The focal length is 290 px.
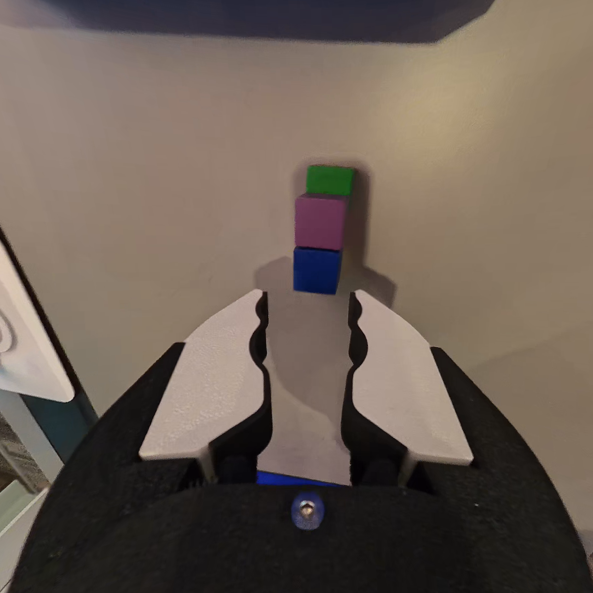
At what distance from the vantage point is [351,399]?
73 mm

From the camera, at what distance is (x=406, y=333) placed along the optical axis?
9.7 cm

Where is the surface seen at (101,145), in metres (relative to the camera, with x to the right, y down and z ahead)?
(-0.136, -0.104, 0.214)

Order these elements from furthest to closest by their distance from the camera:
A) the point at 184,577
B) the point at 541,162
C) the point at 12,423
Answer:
the point at 12,423 → the point at 541,162 → the point at 184,577

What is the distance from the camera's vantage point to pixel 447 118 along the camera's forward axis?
0.511 ft

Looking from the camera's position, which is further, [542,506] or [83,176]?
[83,176]

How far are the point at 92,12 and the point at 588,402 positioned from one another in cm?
41.6

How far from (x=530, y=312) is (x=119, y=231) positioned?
0.313m

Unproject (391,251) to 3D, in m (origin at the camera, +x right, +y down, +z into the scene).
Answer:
(0.065, -0.030, 0.192)

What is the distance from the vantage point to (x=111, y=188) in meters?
0.226

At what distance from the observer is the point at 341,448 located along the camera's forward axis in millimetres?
287

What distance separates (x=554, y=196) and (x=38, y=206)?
369 mm

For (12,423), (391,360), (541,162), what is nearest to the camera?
(391,360)

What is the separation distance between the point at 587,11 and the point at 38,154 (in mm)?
337

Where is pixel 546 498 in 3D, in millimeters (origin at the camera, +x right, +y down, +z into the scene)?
(49, 40, 51)

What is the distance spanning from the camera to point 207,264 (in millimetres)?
234

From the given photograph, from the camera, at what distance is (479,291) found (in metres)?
0.188

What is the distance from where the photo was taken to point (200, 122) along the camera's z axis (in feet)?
0.623

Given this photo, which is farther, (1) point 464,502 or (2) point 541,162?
(2) point 541,162

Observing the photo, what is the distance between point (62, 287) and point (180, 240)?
147 mm

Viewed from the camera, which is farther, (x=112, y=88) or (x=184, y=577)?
(x=112, y=88)

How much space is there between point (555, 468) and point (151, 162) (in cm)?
40.9

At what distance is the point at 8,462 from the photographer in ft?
7.981
